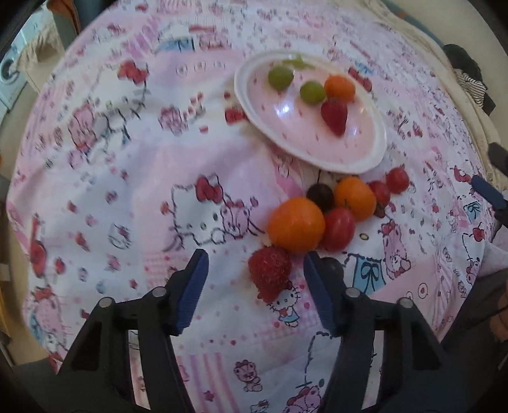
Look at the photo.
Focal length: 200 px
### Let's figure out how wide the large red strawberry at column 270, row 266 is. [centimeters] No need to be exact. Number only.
3

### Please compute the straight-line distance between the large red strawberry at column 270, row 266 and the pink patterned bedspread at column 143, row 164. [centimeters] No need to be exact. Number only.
12

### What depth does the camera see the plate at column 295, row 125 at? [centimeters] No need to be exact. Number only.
20

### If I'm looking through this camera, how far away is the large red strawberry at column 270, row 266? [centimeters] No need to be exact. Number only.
12

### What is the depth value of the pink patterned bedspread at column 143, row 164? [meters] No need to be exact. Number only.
0.13

